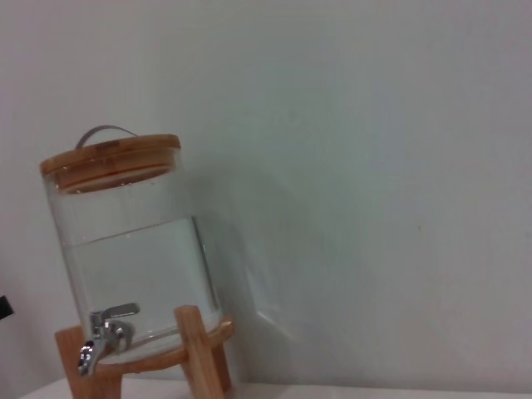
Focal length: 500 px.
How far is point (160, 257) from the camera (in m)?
0.520
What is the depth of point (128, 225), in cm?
51.7
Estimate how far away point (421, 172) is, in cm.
48.2
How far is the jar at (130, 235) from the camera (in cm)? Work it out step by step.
True span ~ 21.9 cm
Edges: (106, 141), (161, 351)
Span in pixels = sqrt((161 - 106)**2 + (351 - 141)**2) = 217 px
Depth = focal length * true span / span in pixels = 500 * 21.9 / 217 = 50.5 cm
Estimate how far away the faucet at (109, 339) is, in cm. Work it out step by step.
True span ~ 4.0 cm
Edges: (92, 335), (130, 345)
Span in pixels = sqrt((130 - 92)**2 + (345 - 335)**2) = 39 px
Depth = focal length * true span / span in pixels = 500 * 4.0 / 39 = 51.3 cm
